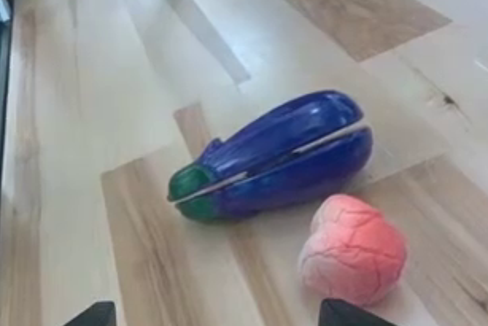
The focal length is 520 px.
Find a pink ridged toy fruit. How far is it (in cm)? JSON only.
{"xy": [353, 253], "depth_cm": 13.9}
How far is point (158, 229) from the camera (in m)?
0.206
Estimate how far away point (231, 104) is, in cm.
24.9
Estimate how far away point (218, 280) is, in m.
0.177
